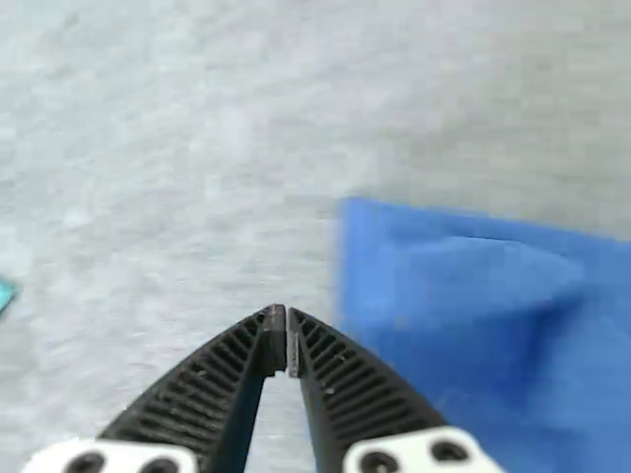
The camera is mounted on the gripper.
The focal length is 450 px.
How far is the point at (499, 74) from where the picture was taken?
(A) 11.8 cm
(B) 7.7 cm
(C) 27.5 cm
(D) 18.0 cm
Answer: D
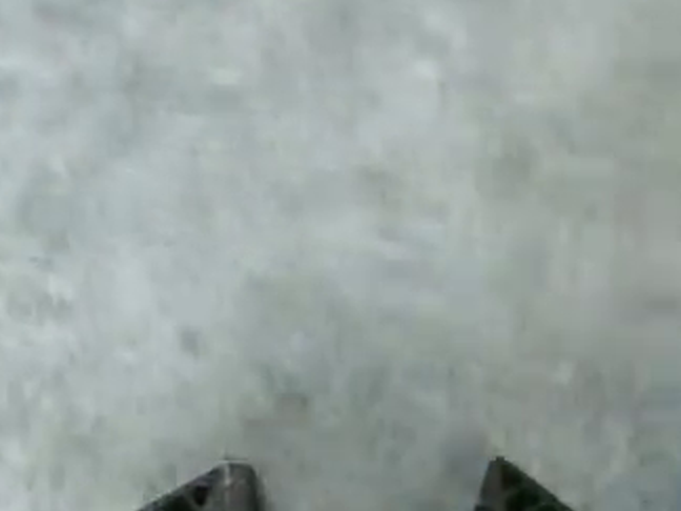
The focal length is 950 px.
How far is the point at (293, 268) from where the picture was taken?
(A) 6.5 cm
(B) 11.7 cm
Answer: B
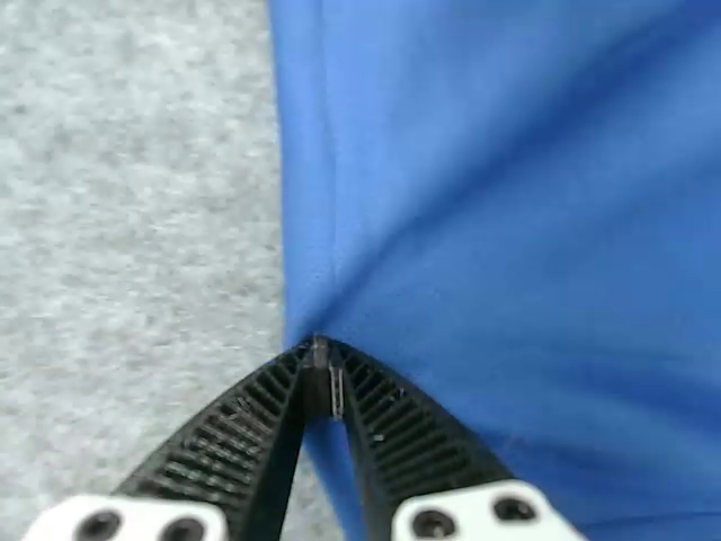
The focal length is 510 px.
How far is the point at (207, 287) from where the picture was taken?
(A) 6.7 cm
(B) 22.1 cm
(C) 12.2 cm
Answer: C
